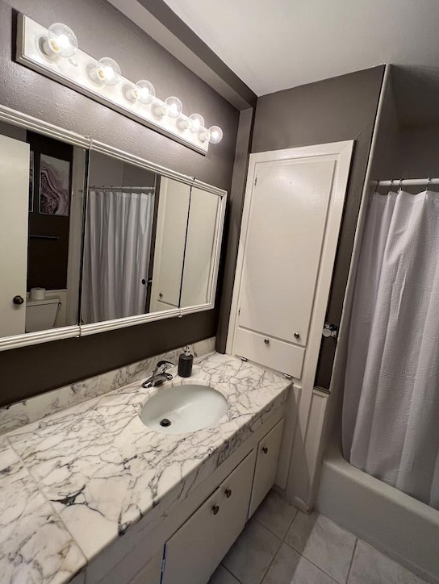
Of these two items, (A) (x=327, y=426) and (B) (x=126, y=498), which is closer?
(B) (x=126, y=498)

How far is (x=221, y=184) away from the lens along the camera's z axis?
1560mm

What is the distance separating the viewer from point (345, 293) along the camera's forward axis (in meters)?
1.36

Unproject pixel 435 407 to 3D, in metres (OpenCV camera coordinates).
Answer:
(1.02, 0.54, 1.32)

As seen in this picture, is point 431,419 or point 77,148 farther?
point 431,419

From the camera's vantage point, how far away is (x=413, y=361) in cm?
138

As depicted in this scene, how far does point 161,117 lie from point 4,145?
621 mm

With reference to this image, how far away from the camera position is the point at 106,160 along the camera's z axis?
987 millimetres

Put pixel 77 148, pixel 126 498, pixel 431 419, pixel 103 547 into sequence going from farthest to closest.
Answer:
pixel 431 419 > pixel 77 148 > pixel 126 498 > pixel 103 547

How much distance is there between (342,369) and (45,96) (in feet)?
6.19

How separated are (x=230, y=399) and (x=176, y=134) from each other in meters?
1.26

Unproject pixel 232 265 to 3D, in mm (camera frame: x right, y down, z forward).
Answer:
(76, -176, 1678)

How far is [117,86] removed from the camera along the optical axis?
94 cm

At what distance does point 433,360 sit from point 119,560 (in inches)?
56.3

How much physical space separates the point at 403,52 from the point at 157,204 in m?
1.25

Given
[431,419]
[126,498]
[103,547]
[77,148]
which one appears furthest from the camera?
[431,419]

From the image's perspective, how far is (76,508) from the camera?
2.26ft

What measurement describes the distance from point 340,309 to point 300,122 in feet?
3.35

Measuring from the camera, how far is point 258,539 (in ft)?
4.63

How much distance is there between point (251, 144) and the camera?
1561mm

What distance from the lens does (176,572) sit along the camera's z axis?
0.91 m

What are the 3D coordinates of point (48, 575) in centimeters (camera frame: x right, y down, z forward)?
(-35, 57, 56)

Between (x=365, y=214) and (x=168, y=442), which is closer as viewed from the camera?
(x=168, y=442)
